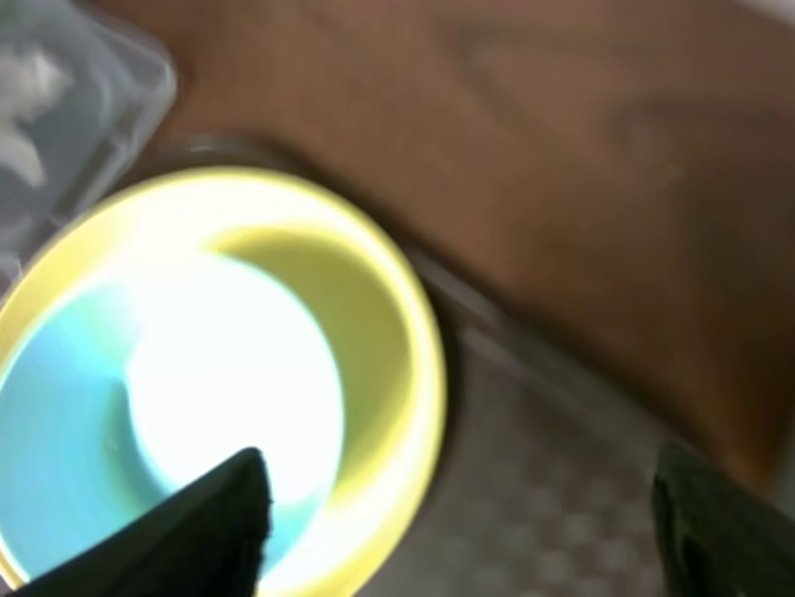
Please give the horizontal and the vertical move that line up the jaws with the yellow plate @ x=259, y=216.
(1) 0.085 meters to the left, 0.005 meters up
(2) 0.085 meters to the right, 0.005 meters up
(1)
Left or right of the claw is the light-blue bowl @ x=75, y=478?
(1) right
(2) left
(2)
What distance along the pointing axis separates the jaws from the light-blue bowl?
(1) 0.084 meters
(2) 0.008 meters
(3) 0.039 meters
(4) 0.018 meters
(1)
